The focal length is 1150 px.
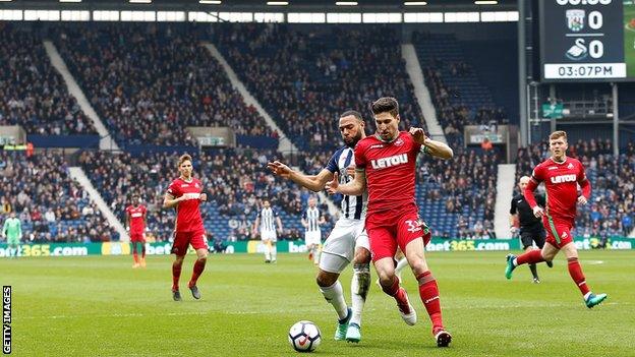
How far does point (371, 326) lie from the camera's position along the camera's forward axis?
14016 millimetres

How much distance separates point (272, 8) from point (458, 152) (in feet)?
59.7

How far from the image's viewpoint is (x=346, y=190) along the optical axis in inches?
477

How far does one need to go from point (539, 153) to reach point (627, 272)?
33.2m

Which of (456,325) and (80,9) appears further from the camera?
(80,9)

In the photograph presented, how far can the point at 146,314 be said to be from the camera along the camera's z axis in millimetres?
16469

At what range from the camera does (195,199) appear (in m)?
20.1

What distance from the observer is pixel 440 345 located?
37.2ft

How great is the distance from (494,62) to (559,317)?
60.0m

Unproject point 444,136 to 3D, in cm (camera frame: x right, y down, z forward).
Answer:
(729, -240, 6612)

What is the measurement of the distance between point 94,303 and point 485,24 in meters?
58.9

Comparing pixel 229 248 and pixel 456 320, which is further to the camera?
pixel 229 248

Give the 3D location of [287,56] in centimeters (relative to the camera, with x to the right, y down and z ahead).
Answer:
(-192, -779, 7331)

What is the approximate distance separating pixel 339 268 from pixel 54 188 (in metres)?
46.8

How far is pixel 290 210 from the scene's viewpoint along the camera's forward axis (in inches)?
2339

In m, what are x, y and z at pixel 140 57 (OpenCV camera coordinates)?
(-10.84, -7.43, 70.50)

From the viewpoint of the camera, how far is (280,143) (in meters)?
66.1

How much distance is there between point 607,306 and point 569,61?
4371 centimetres

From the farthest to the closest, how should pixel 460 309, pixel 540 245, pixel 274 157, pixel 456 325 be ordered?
pixel 274 157 → pixel 540 245 → pixel 460 309 → pixel 456 325

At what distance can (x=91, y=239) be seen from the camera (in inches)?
2169

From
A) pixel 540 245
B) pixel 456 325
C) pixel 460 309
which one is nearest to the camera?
pixel 456 325

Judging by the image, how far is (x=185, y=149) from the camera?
63625mm

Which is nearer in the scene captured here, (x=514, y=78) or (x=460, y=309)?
(x=460, y=309)
